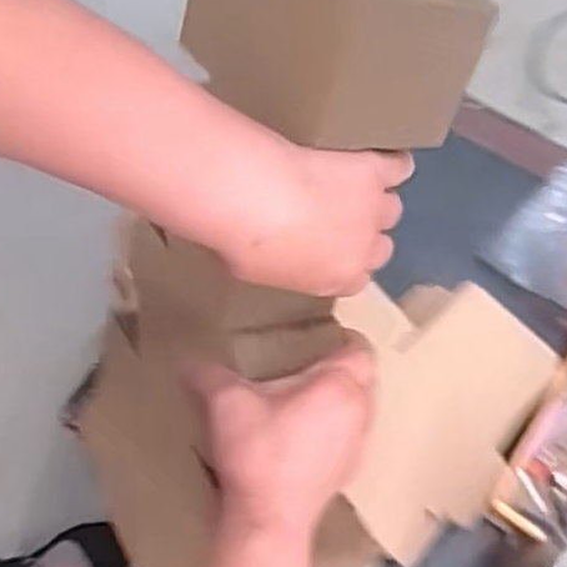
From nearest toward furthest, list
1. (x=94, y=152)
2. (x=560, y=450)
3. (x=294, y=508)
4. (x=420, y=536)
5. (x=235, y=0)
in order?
(x=94, y=152) < (x=294, y=508) < (x=235, y=0) < (x=420, y=536) < (x=560, y=450)

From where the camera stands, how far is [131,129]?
0.32m

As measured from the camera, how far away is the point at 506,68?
206.9 cm

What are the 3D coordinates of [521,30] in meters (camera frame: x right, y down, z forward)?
(0.620, -0.661, 2.098)

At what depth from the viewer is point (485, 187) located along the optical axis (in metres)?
1.01

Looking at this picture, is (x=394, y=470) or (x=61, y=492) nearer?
(x=394, y=470)

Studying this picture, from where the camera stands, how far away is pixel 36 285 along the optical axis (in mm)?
1405

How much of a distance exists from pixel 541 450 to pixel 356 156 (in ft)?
1.94

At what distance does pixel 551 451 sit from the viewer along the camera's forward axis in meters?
0.90

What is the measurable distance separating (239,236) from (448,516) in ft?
1.74

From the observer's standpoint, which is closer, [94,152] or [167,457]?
[94,152]

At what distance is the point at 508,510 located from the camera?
0.79m

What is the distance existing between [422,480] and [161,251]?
1.278 feet

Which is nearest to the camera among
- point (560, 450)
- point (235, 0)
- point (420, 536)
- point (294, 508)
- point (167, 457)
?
point (294, 508)

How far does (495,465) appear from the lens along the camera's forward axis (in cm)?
79.9

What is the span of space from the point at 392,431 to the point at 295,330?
13.83 inches

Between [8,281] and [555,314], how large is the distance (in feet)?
3.02

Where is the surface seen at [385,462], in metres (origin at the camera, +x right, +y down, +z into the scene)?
(0.100, 0.176, 0.801)

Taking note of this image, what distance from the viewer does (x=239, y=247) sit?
0.36 m

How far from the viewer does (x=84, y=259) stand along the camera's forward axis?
139.6cm

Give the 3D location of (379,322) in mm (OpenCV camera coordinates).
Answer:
(99, 41, 844)

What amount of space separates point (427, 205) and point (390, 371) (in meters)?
0.28
